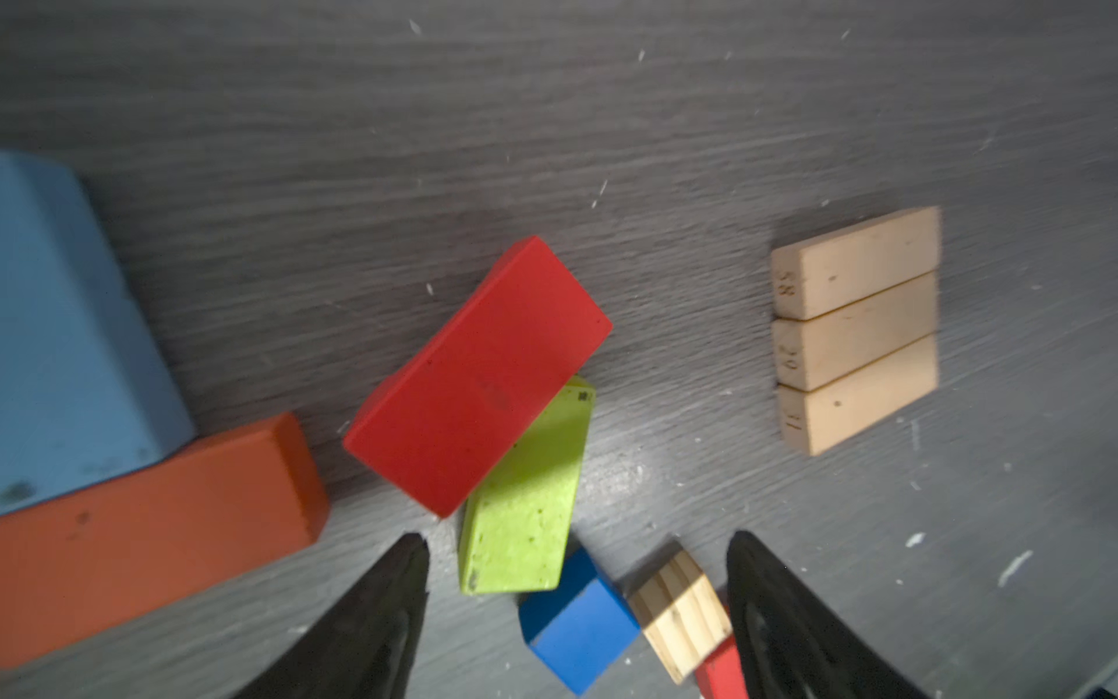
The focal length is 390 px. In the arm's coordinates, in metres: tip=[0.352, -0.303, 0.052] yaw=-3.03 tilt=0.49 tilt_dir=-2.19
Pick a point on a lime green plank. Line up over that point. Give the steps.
Lime green plank: pixel (522, 503)
Going straight down, the gripper lands at: (543, 508)
Gap right in the image ≈ -0.007 m
Gap up in the image ≈ 0.003 m
Image right, in the arm's axes = (cos(yaw), sin(yaw)) = (cos(-3.03), sin(-3.03)) = (-0.994, -0.111)
Image up, in the arm's axes = (-sin(yaw), cos(yaw)) = (0.111, -0.994)
Move = gap right · image right + gap up · image up = -0.007 · (-0.994, -0.111) + 0.003 · (0.111, -0.994) = (0.007, -0.002) m
New position = tip + move = (0.352, -0.303) + (0.007, -0.002) = (0.359, -0.305) m
Distance to move = √(0.007² + (-0.002)²) = 0.007 m
Lined up to begin with (within 0.02 m)? 0.007 < 0.02, so yes
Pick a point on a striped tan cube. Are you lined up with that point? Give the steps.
Striped tan cube: pixel (677, 607)
Going straight down, the gripper lands at: (543, 508)
Gap right in the image ≈ 0.049 m
Gap up in the image ≈ -0.046 m
Image right, in the arm's axes = (cos(yaw), sin(yaw)) = (cos(-3.03), sin(-3.03)) = (-0.994, -0.111)
Image up, in the arm's axes = (-sin(yaw), cos(yaw)) = (0.111, -0.994)
Move = gap right · image right + gap up · image up = 0.049 · (-0.994, -0.111) + (-0.046) · (0.111, -0.994) = (-0.054, 0.040) m
New position = tip + move = (0.352, -0.303) + (-0.054, 0.040) = (0.298, -0.263) m
Distance to move = √((-0.054)² + 0.040²) = 0.067 m
Lined up (within 0.02 m)? 0.067 ≥ 0.02, so no
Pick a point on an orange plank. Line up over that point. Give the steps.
Orange plank: pixel (130, 544)
Going straight down, the gripper lands at: (543, 508)
Gap right in the image ≈ -0.093 m
Gap up in the image ≈ 0.009 m (measured parallel to the ground, though from here the point appears below the landing spot)
Image right, in the arm's axes = (cos(yaw), sin(yaw)) = (cos(-3.03), sin(-3.03)) = (-0.994, -0.111)
Image up, in the arm's axes = (-sin(yaw), cos(yaw)) = (0.111, -0.994)
Move = gap right · image right + gap up · image up = -0.093 · (-0.994, -0.111) + 0.009 · (0.111, -0.994) = (0.093, 0.001) m
New position = tip + move = (0.352, -0.303) + (0.093, 0.001) = (0.445, -0.302) m
Distance to move = √(0.093² + 0.001²) = 0.093 m
Lined up to begin with (within 0.02 m)? 0.093 ≥ 0.02, so no
